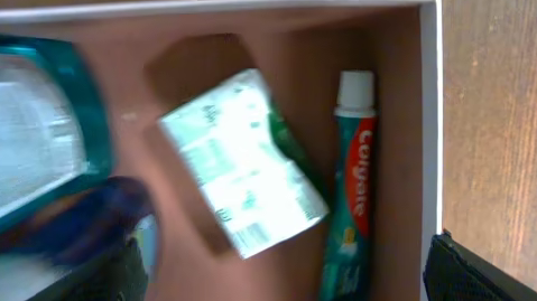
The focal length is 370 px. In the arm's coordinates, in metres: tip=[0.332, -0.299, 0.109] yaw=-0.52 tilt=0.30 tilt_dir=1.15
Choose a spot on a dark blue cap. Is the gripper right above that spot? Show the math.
Dark blue cap: pixel (85, 222)
Where the gripper would land: (291, 169)
Offset right in the picture: about -0.092 m
Offset up in the picture: about -0.020 m
Picture right, in the arm's axes = (cos(yaw), sin(yaw)) = (cos(-0.52), sin(-0.52)) = (0.868, -0.497)
Picture up, in the arm's axes = (-sin(yaw), cos(yaw)) = (0.497, 0.868)
Move = offset right * picture right + offset up * picture up = -0.092 * (0.868, -0.497) + (-0.020) * (0.497, 0.868) = (-0.090, 0.028) m
Target = tip + move = (0.332, -0.299) + (-0.090, 0.028) = (0.242, -0.271) m
Length of the move = sqrt((-0.090)^2 + 0.028^2) = 0.094 m
Lined up (within 0.02 m)? 0.094 >= 0.02, so no
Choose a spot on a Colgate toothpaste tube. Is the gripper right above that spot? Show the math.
Colgate toothpaste tube: pixel (349, 204)
Where the gripper would land: (291, 169)
Offset right in the picture: about 0.030 m
Offset up in the picture: about -0.023 m
Picture right, in the arm's axes = (cos(yaw), sin(yaw)) = (cos(-0.52), sin(-0.52)) = (0.868, -0.497)
Picture up, in the arm's axes = (-sin(yaw), cos(yaw)) = (0.497, 0.868)
Move = offset right * picture right + offset up * picture up = 0.030 * (0.868, -0.497) + (-0.023) * (0.497, 0.868) = (0.015, -0.035) m
Target = tip + move = (0.332, -0.299) + (0.015, -0.035) = (0.347, -0.334) m
Length of the move = sqrt(0.015^2 + (-0.035)^2) = 0.038 m
Lined up (within 0.02 m)? 0.038 >= 0.02, so no
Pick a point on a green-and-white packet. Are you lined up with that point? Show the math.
Green-and-white packet: pixel (246, 162)
Where the gripper would land: (291, 169)
Offset right in the picture: about -0.022 m
Offset up in the picture: about 0.004 m
Picture right, in the arm's axes = (cos(yaw), sin(yaw)) = (cos(-0.52), sin(-0.52)) = (0.868, -0.497)
Picture up, in the arm's axes = (-sin(yaw), cos(yaw)) = (0.497, 0.868)
Move = offset right * picture right + offset up * picture up = -0.022 * (0.868, -0.497) + 0.004 * (0.497, 0.868) = (-0.017, 0.014) m
Target = tip + move = (0.332, -0.299) + (-0.017, 0.014) = (0.315, -0.285) m
Length of the move = sqrt((-0.017)^2 + 0.014^2) = 0.022 m
Lined up (within 0.02 m)? 0.022 >= 0.02, so no
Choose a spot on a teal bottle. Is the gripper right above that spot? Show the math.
Teal bottle: pixel (6, 143)
Where the gripper would land: (291, 169)
Offset right in the picture: about -0.101 m
Offset up in the picture: about 0.021 m
Picture right, in the arm's axes = (cos(yaw), sin(yaw)) = (cos(-0.52), sin(-0.52)) = (0.868, -0.497)
Picture up, in the arm's axes = (-sin(yaw), cos(yaw)) = (0.497, 0.868)
Move = offset right * picture right + offset up * picture up = -0.101 * (0.868, -0.497) + 0.021 * (0.497, 0.868) = (-0.077, 0.068) m
Target = tip + move = (0.332, -0.299) + (-0.077, 0.068) = (0.255, -0.231) m
Length of the move = sqrt((-0.077)^2 + 0.068^2) = 0.103 m
Lined up (within 0.02 m)? 0.103 >= 0.02, so no
